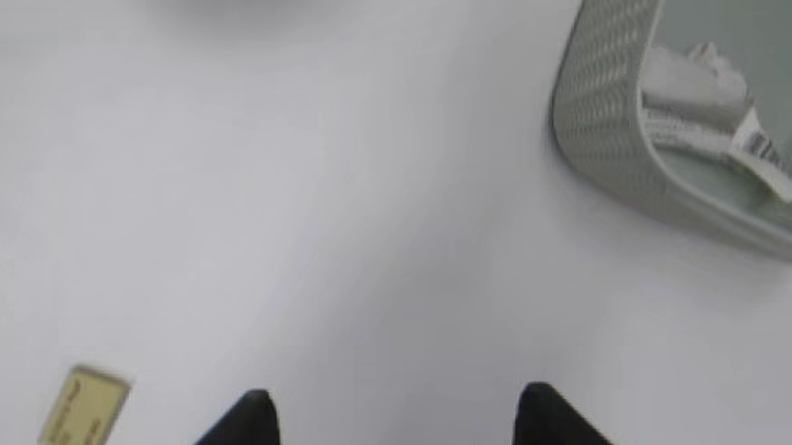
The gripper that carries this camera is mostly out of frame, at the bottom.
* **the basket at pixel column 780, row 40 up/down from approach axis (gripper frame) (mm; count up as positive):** 54
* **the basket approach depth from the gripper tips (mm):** 236
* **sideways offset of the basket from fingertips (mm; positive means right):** 184
